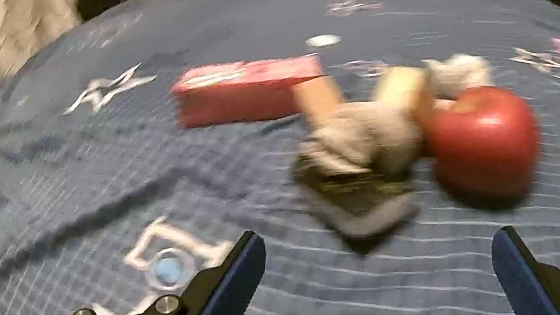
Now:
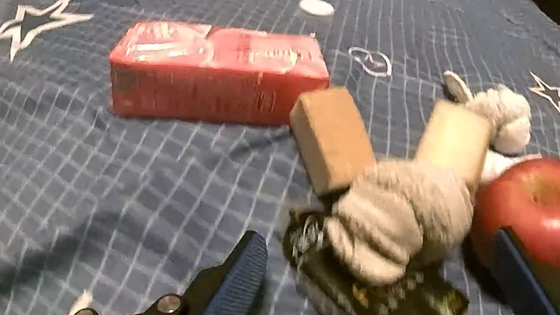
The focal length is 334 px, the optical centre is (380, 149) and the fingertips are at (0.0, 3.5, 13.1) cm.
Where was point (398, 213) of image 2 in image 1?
[352, 131]
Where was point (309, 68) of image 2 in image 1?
[308, 72]
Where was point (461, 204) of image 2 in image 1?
[406, 124]
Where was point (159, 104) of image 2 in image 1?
[210, 114]
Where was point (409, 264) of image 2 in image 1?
[370, 166]
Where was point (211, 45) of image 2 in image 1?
[241, 72]
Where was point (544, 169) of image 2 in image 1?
[475, 94]
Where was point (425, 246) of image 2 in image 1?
[381, 153]
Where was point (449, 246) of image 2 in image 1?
[400, 154]
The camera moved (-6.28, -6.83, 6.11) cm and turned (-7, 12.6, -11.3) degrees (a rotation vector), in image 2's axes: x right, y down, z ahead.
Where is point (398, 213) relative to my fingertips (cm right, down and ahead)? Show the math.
Same point in image 1: (352, 131)
Lens distortion: small
Corrected for the turn = (352, 131) rotated by (7, -12.6, 11.3) degrees = (283, 75)
Disparity in y = 75 - 213 = -138 px
Pixels from centre = 75 - 149 = -74 px
Depth = (focal length * move down - pixels from centre * move ahead) / disparity = (334 * (-6.83) - (-74) * 6.11) / (-138) = (-2281.22 - (-452.14)) / (-138) = -1829.08 / (-138) = 13.3 cm
Right of the camera = (x - centre x) * depth / focal length = (398 - 380) * 13.3 / 334 = 0.7 cm
Down from the camera = (y - centre y) * depth / focal length = (213 - 149) * 13.3 / 334 = 2.5 cm
From the fingertips = (right, down, depth) - fingertips = (0.7, 2.5, 13.3) - (0.0, 3.5, 13.1) = (0.7, -1.0, 0.2) cm
Is that point where the fingertips would close? yes
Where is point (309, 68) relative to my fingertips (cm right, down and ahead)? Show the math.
Same point in image 1: (308, 72)
Lens distortion: small
Corrected for the turn = (308, 72) rotated by (7, -12.6, 11.3) degrees = (245, -2)
Disparity in y = -2 - 68 = -70 px
Pixels from centre = -2 - 149 = -151 px
Depth = (focal length * move down - pixels from centre * move ahead) / disparity = (334 * (-6.83) - (-151) * 6.11) / (-70) = (-2281.22 - (-922.61)) / (-70) = -1358.61 / (-70) = 19.4 cm
Right of the camera ≈ -4.3 cm
Down from the camera ≈ -4.8 cm
From the fingertips = (right, down, depth) - fingertips = (-4.3, -4.8, 19.4) - (0.0, 3.5, 13.1) = (-4.3, -8.3, 6.3) cm
Is that point where the fingertips would close? no
